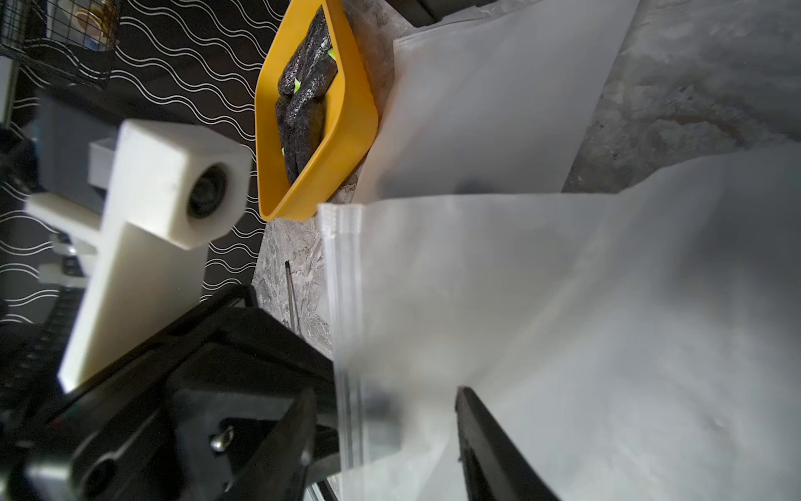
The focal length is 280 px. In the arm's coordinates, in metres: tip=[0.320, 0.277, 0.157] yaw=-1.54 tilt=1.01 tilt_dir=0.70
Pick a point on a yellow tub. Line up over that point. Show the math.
Yellow tub: pixel (351, 115)
Spot straight below the gripper: (537, 366)
Error right in the picture ≈ -0.153 m
Error up in the picture ≈ 0.244 m
Picture right, in the arm's axes = (cos(yaw), sin(yaw)) = (cos(-1.54), sin(-1.54)) = (0.031, -1.000)
Picture up, in the arm's axes = (-sin(yaw), cos(yaw)) = (1.000, 0.031)
Move = error right × picture right + error up × picture up = -0.153 × (0.031, -1.000) + 0.244 × (1.000, 0.031) = (0.239, 0.161) m
Target = tip + move = (0.320, 0.277) + (0.239, 0.161) = (0.559, 0.438) m
Distance to move = √(0.239² + 0.161²) = 0.288 m
Lined up before moving (within 0.02 m)? 0.288 ≥ 0.02, so no
